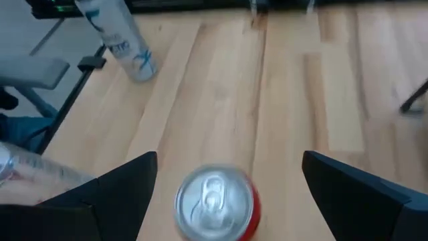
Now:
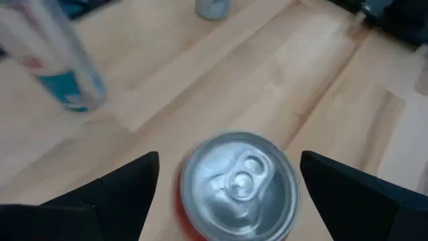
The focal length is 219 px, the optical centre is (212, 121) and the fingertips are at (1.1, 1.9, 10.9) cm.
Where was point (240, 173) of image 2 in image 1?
[209, 194]
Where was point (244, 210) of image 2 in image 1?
[221, 216]
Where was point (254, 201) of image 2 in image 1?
[224, 207]
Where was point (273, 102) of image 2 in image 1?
[227, 112]
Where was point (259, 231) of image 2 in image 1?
[235, 224]
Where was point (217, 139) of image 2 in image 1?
[191, 177]
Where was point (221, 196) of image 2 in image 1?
[203, 214]
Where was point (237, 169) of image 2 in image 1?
[206, 192]
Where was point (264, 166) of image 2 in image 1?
[222, 181]
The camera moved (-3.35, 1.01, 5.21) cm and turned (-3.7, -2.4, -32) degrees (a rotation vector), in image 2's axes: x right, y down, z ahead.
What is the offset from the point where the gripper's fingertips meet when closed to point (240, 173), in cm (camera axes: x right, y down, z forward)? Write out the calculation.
Same point in image 1: (209, 194)
Lens distortion: small
With the camera's turn undone = (209, 194) rotated by (3.7, 2.4, 32) degrees = (184, 169)
Parallax in x = 184 − 240 = -56 px
Pixels from centre = 184 − 212 = -28 px
Depth = (focal length × move right − pixels from centre × move ahead) / parallax = (219 × (-3.35) − (-28) × 5.21) / (-56) = (-733.65 − (-145.88)) / (-56) = -587.77 / (-56) = 10.5 cm
Right of the camera = (x − centre x) × depth / focal length = (240 − 212) × 10.5 / 219 = 1.3 cm
Down from the camera = (y − centre y) × depth / focal length = (173 − 121) × 10.5 / 219 = 2.5 cm
Offset = (right, down, depth) − fingertips = (1.3, 2.5, 10.5) − (1.1, 1.9, 10.9) = (0.2, 0.6, -0.4) cm
Between the fingers? yes
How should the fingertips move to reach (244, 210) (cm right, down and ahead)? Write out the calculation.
Same point in image 1: (221, 216)
Lens distortion: small
With the camera's turn undone = (221, 216) rotated by (3.7, 2.4, 32) degrees = (183, 193)
Parallax in x = 183 − 244 = -61 px
Pixels from centre = 183 − 212 = -29 px
Depth = (focal length × move right − pixels from centre × move ahead) / parallax = (219 × (-3.35) − (-29) × 5.21) / (-61) = (-733.65 − (-151.09)) / (-61) = -582.56 / (-61) = 9.6 cm
Right of the camera = (x − centre x) × depth / focal length = (244 − 212) × 9.6 / 219 = 1.4 cm
Down from the camera = (y − centre y) × depth / focal length = (210 − 121) × 9.6 / 219 = 3.9 cm
Offset = (right, down, depth) − fingertips = (1.4, 3.9, 9.6) − (1.1, 1.9, 10.9) = (0.3, 2.0, -1.3) cm
Between the fingers? maybe
